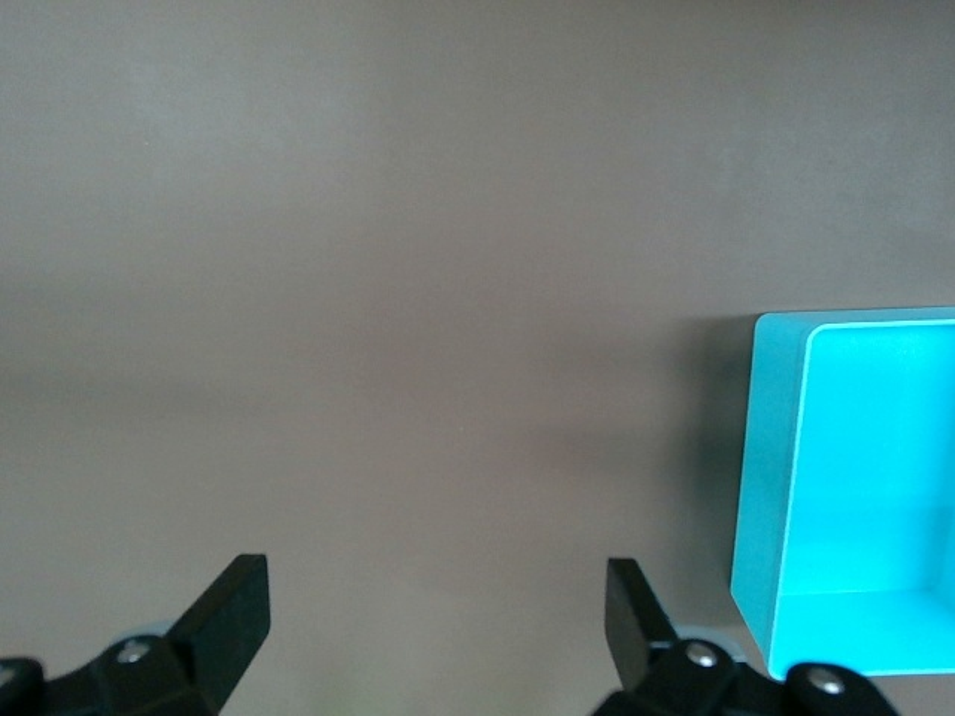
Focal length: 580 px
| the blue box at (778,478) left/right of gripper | right |
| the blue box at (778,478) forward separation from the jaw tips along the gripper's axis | 0.31 m |
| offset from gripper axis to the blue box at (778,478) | right: 0.26 m / down: 0.08 m |
